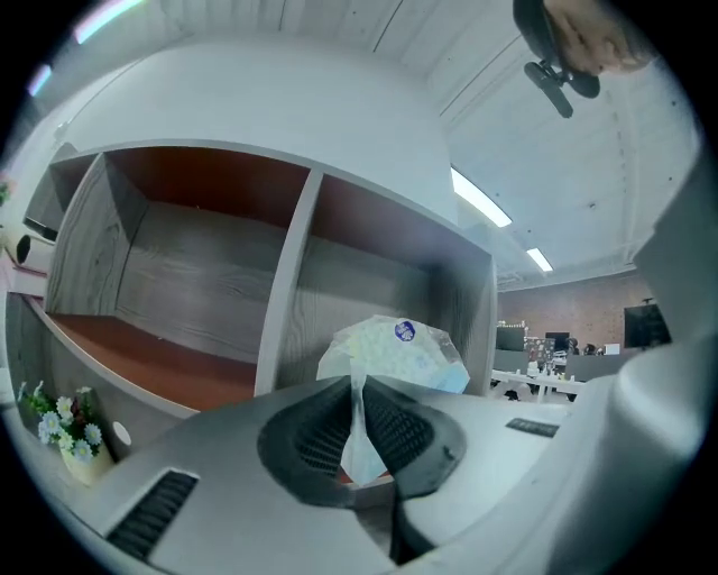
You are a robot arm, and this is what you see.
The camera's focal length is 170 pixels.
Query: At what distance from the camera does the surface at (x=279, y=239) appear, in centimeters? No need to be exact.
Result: 24 cm.
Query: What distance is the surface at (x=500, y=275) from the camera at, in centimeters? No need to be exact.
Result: 376 cm.
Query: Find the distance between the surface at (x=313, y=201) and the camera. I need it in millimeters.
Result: 127 mm.
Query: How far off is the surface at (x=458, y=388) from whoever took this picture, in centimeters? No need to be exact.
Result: 13 cm.
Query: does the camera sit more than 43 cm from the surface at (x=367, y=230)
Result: No.
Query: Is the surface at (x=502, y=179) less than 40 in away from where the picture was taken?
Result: No.
